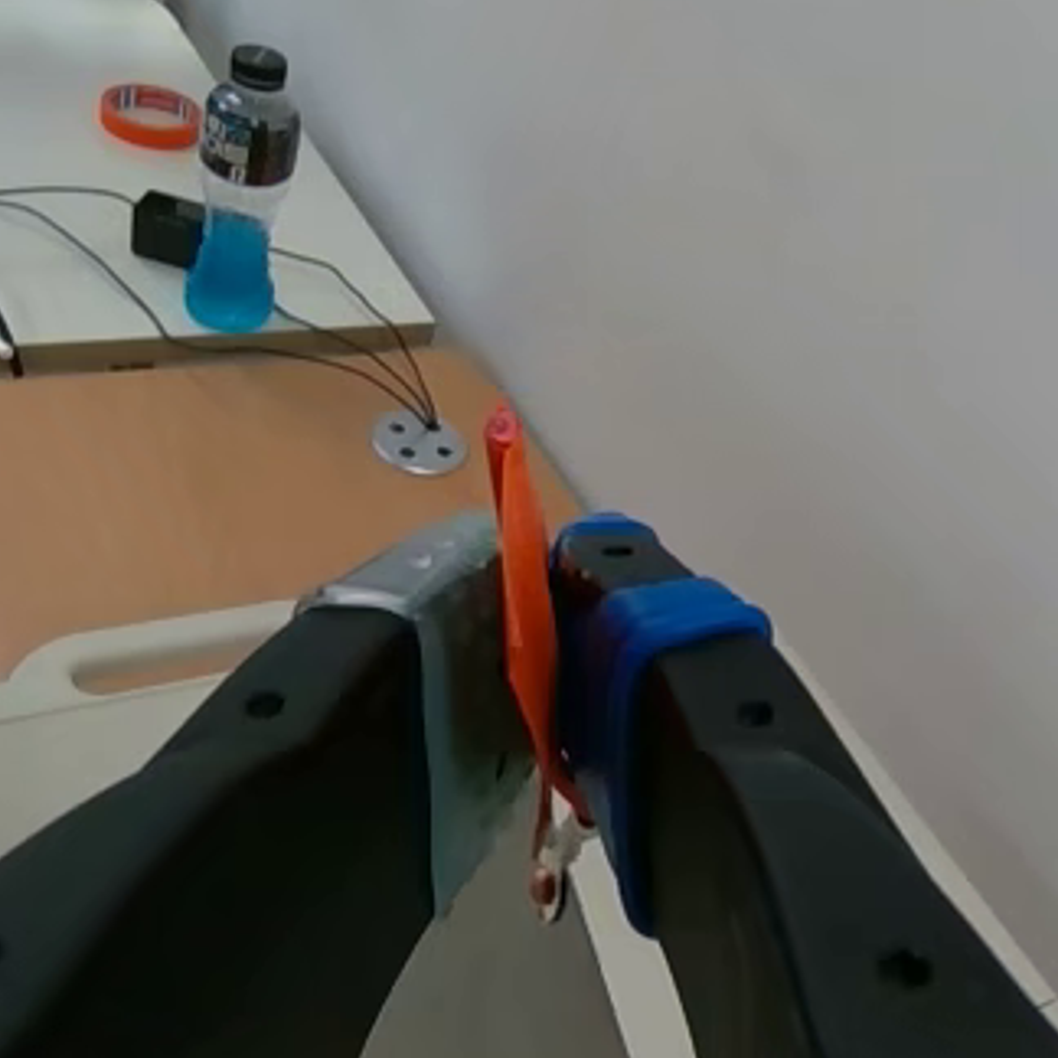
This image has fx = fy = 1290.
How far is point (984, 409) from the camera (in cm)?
69.1
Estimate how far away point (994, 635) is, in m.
0.71
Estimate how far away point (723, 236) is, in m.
0.83
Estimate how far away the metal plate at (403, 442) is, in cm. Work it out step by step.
Real size ≈ 7.2 cm
Edges: (375, 433), (466, 458)
Apparent size = √((466 - 375)² + (458 - 433)²) = 94 px
Distance from the camera = focal length · real size / apparent size = 1290 · 7.2 / 94 = 98.8 cm
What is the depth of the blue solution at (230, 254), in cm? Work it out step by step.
Real size ≈ 9.0 cm
Edges: (230, 213), (230, 331)
Apparent size = 331 - 213 = 118 px
Distance from the camera = focal length · real size / apparent size = 1290 · 9.0 / 118 = 98.4 cm
